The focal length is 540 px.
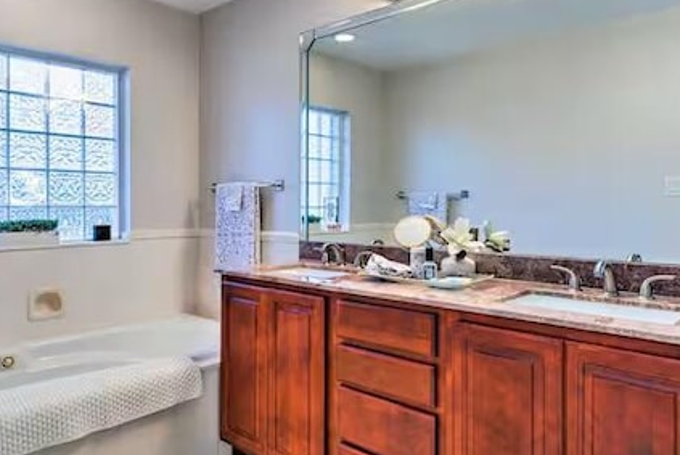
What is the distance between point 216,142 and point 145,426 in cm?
173

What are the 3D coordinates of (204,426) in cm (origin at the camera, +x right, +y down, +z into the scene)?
(-63, 92, 249)

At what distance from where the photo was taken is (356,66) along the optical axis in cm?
267

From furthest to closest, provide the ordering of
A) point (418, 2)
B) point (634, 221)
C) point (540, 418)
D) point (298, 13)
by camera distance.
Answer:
point (298, 13) → point (418, 2) → point (634, 221) → point (540, 418)

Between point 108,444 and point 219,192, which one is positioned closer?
point 108,444

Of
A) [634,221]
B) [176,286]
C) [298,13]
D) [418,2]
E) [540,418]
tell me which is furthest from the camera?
[176,286]

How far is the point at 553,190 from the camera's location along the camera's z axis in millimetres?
2103

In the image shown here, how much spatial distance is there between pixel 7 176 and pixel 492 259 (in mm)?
2442

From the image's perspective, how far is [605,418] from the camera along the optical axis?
144cm

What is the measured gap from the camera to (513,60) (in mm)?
2208

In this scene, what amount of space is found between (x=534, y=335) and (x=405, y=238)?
85cm

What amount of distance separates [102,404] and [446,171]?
171cm

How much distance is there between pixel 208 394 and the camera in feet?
8.23

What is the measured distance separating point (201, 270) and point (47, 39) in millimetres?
1607

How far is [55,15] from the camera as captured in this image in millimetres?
2739

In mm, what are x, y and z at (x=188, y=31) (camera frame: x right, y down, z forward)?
(-971, -1256, 3352)

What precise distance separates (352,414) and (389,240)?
87cm

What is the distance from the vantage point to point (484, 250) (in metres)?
2.23

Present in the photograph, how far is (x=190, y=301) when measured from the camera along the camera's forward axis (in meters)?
3.46

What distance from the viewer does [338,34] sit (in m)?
2.65

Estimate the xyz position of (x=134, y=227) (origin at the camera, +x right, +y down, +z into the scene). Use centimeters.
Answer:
(-123, 0, 314)

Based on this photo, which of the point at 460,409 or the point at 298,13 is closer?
the point at 460,409

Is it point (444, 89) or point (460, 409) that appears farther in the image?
point (444, 89)
